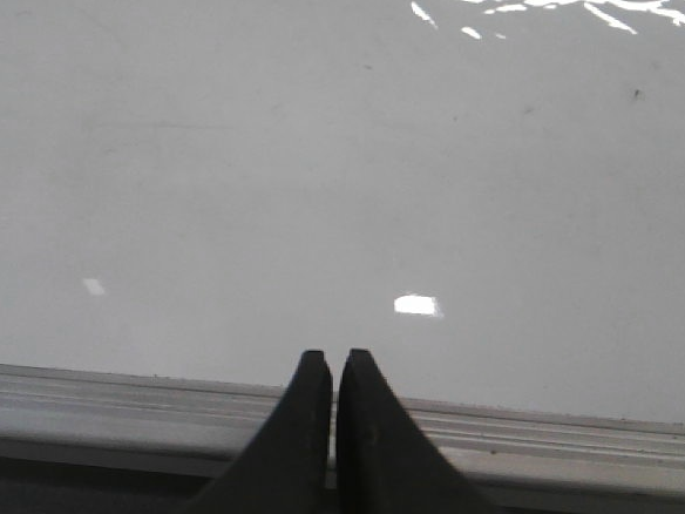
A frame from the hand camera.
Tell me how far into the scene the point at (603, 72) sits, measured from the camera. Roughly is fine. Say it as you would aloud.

seventeen centimetres

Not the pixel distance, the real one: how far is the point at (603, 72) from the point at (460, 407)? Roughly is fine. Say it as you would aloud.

eleven centimetres

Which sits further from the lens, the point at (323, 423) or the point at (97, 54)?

the point at (97, 54)

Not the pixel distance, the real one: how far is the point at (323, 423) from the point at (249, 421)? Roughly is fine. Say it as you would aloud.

nine centimetres

